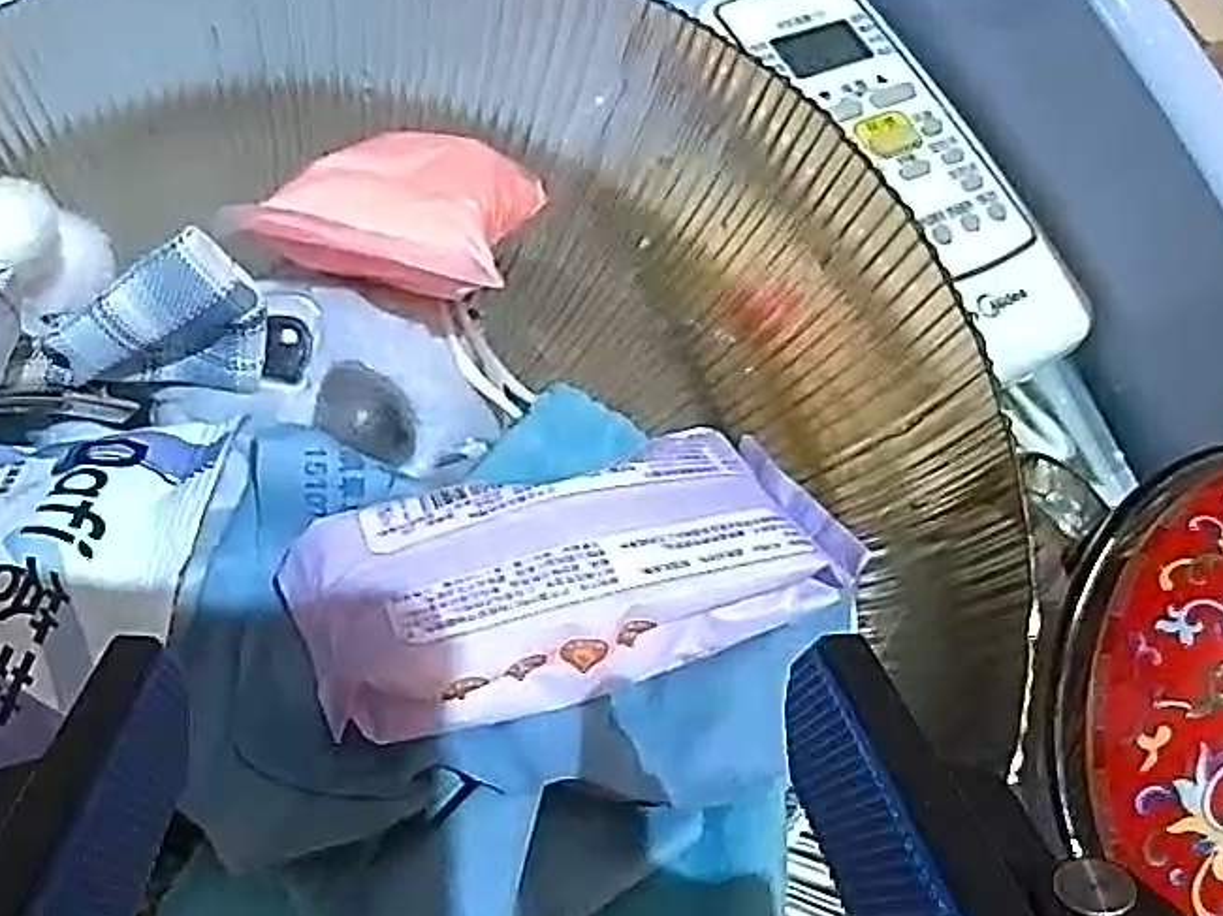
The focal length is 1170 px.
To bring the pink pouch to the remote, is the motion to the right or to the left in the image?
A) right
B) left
A
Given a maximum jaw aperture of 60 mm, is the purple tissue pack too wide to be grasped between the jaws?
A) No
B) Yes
A
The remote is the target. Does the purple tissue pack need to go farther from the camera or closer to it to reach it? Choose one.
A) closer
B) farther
B
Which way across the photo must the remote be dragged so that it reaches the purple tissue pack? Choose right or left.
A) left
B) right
A
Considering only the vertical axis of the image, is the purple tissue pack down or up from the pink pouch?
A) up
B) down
B
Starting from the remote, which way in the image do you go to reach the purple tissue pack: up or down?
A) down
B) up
A
